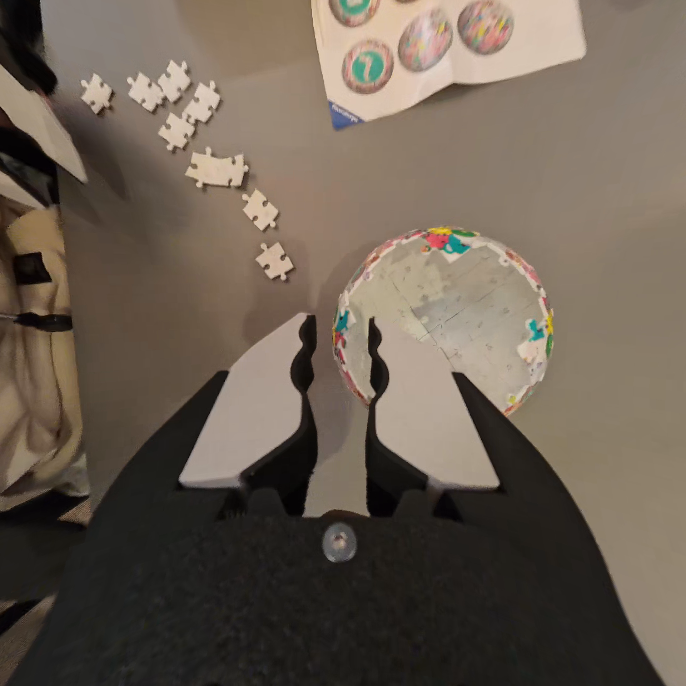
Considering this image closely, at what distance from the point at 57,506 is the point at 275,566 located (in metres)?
0.57

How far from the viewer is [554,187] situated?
238 mm

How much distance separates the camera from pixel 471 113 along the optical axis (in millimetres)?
244

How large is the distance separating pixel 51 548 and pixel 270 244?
0.40 m

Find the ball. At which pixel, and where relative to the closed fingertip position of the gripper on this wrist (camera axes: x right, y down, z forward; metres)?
(456, 308), offset (0.056, -0.006, -0.003)

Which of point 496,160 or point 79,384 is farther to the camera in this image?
point 79,384

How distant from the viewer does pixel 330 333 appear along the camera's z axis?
0.887 feet

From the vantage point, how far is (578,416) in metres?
0.24

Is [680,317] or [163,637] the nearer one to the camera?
[163,637]

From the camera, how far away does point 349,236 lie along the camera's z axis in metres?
0.26

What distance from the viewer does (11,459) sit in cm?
28.8

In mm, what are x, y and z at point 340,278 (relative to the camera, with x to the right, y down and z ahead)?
(-2, -60, 267)

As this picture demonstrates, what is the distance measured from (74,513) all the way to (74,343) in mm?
492

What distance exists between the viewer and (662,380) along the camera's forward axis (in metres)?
0.23

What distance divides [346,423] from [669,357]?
0.27m

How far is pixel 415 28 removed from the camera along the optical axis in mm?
244

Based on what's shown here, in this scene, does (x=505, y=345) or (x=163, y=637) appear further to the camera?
(x=505, y=345)

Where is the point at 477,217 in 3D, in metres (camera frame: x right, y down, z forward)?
(0.116, -0.108, 0.247)

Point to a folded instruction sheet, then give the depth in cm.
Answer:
(445,55), 23.6 cm
